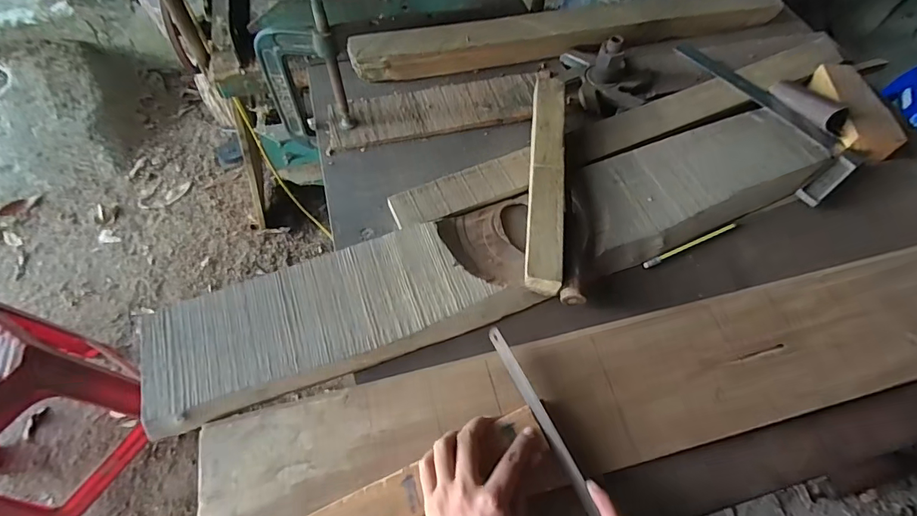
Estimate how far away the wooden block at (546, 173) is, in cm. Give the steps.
Opposite edges: (552, 77), (542, 295)
Physical size across the line of sight ≈ 26.3 cm
Size in pixels = √((552 - 542)² + (295 - 77)²) = 218 px
Focal length ≈ 450 px
Distance from the camera = focal length · physical size / size in pixels = 450 · 26.3 / 218 = 54.3 cm
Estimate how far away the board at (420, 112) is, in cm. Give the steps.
Opposite edges: (328, 129), (533, 93)
Physical size across the line of sight ≈ 29.6 cm
Size in pixels = √((533 - 328)² + (129 - 93)²) = 208 px
Distance from the camera = focal length · physical size / size in pixels = 450 · 29.6 / 208 = 64.0 cm
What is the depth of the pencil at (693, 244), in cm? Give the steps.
Opposite edges: (642, 267), (737, 224)
Physical size across the line of sight ≈ 12.5 cm
Size in pixels = √((737 - 642)² + (267 - 224)²) = 104 px
Distance from the camera = focal length · physical size / size in pixels = 450 · 12.5 / 104 = 54.1 cm
